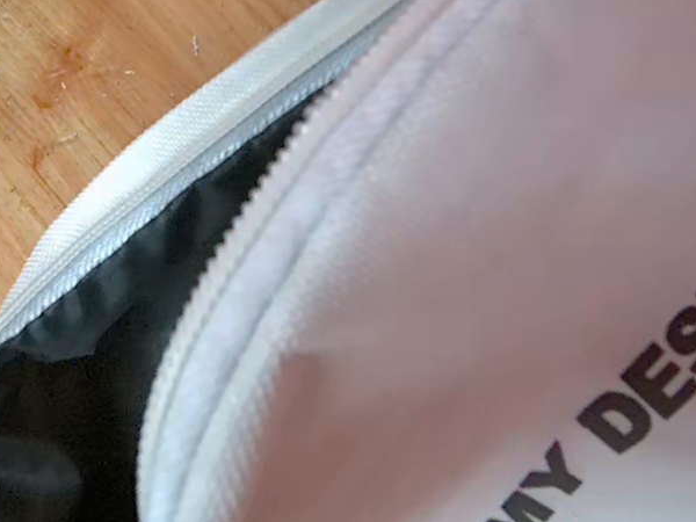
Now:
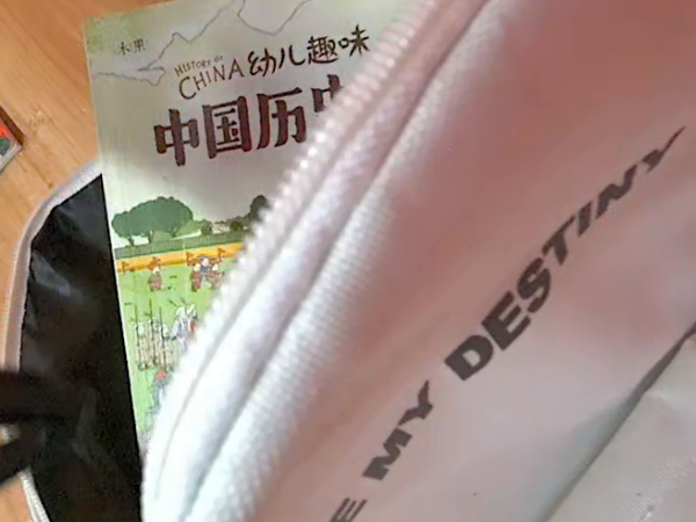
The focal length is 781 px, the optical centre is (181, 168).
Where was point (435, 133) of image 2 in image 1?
moved
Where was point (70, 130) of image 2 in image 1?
out of view
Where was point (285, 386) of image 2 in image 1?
moved
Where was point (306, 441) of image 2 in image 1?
moved
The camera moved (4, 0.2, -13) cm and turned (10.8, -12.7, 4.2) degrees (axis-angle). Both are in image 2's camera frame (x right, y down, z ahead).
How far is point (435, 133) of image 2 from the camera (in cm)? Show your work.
Match in image 1: it moved, so can't triangulate
Estimated depth ≈ 9.7 cm
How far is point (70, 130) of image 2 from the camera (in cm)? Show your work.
Match in image 1: out of view, so can't triangulate
Estimated depth ≈ 46.4 cm
